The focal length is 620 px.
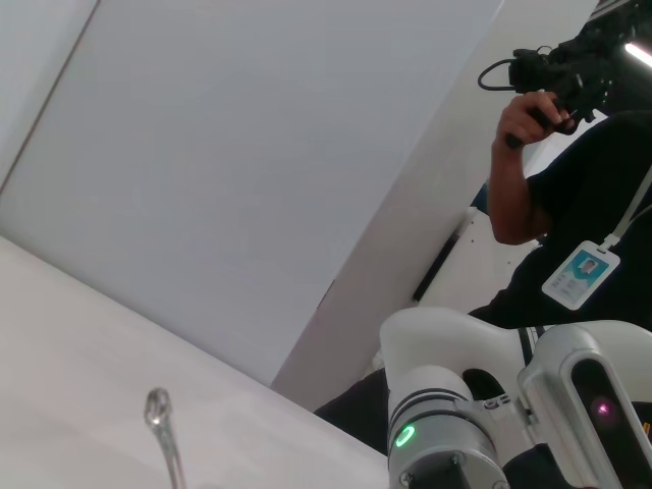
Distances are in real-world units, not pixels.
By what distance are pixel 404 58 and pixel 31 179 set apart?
45.5 cm

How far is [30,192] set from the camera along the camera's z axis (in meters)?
0.737

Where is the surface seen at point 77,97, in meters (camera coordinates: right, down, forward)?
(-0.276, -0.172, 0.717)

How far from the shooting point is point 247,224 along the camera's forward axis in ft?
2.412

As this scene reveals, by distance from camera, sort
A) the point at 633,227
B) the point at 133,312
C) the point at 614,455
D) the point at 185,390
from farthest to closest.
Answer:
the point at 633,227 → the point at 133,312 → the point at 185,390 → the point at 614,455

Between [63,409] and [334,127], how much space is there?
0.409 metres

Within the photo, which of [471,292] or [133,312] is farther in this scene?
[471,292]

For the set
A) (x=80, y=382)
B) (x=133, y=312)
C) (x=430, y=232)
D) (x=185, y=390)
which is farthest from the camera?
(x=430, y=232)

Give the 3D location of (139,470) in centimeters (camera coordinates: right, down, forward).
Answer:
(-13.6, 16.8, 47.3)

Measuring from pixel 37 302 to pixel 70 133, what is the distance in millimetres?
206

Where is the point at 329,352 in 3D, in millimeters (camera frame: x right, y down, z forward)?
(26, 262, 1538)

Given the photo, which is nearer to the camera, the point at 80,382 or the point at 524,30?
the point at 80,382

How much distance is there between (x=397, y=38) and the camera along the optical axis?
696 millimetres

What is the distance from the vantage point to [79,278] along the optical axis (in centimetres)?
75.0

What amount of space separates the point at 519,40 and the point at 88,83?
120.1cm

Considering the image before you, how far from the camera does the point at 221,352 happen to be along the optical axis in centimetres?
76.1

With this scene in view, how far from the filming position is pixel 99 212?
2.421 ft

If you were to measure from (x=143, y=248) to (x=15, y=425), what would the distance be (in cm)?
32.6

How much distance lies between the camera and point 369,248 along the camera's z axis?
1536 mm

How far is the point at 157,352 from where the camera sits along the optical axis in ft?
2.244

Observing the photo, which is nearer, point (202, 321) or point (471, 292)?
point (202, 321)

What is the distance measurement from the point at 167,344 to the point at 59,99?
0.308 m

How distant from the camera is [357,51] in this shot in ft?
2.295
